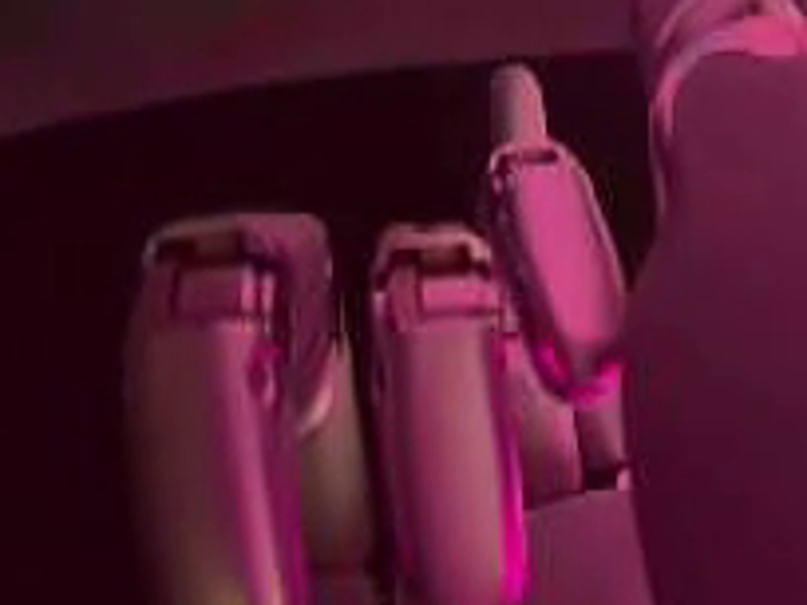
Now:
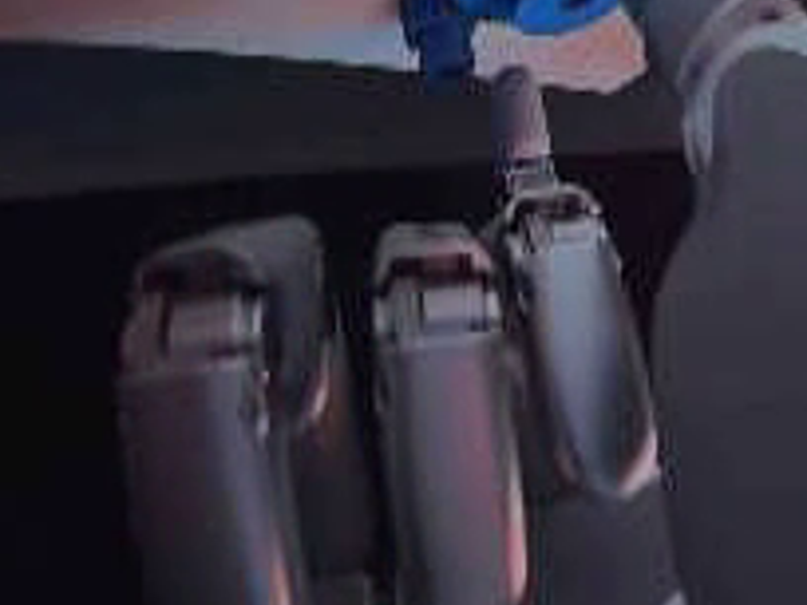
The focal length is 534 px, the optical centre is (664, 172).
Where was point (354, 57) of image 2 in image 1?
out of view
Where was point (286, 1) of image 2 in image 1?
out of view
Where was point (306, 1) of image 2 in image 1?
out of view
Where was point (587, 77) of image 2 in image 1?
out of view
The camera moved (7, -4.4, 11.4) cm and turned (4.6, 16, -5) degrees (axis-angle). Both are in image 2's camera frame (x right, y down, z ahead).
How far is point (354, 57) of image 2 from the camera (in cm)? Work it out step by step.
In image 1: out of view, so can't triangulate
Depth by eye ≈ 15.6 cm
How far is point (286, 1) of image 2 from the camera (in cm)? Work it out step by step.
In image 1: out of view, so can't triangulate
Depth by eye ≈ 11.7 cm
